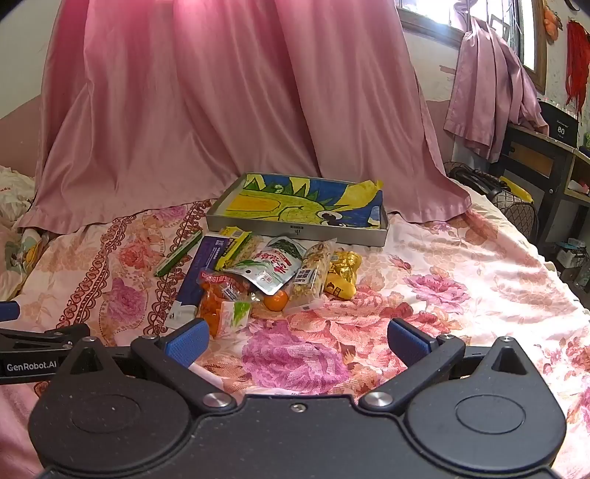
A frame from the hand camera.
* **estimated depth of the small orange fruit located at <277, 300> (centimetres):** 37.4
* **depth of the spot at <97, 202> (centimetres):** 56.7
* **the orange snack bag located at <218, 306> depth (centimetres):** 31.5
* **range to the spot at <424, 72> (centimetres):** 68.2
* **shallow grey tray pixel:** <295, 232>
